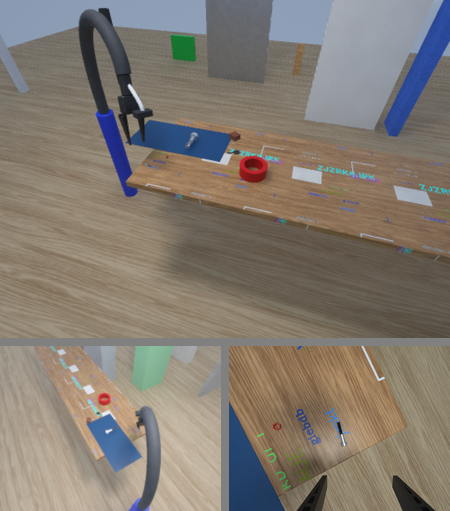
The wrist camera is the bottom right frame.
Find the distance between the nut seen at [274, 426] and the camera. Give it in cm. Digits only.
20.8
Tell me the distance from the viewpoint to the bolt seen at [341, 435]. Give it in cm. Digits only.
21.3
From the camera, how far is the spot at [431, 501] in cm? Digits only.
87.9
